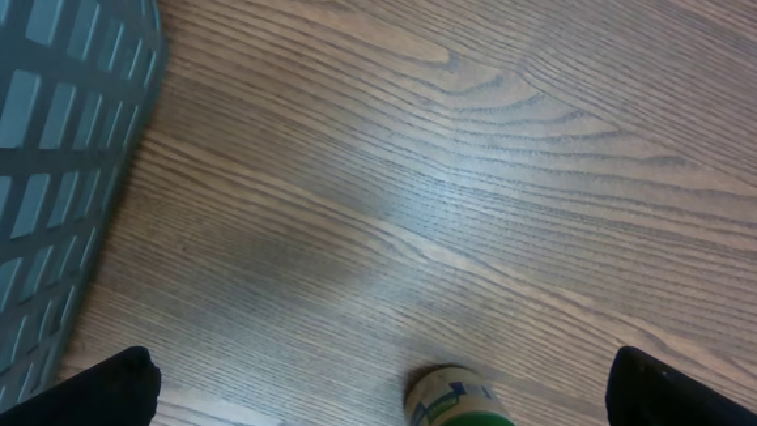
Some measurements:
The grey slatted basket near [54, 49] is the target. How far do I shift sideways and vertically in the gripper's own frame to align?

107 mm left; 62 mm up

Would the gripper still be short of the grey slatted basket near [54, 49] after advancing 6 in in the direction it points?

No

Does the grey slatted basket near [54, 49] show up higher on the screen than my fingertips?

Yes

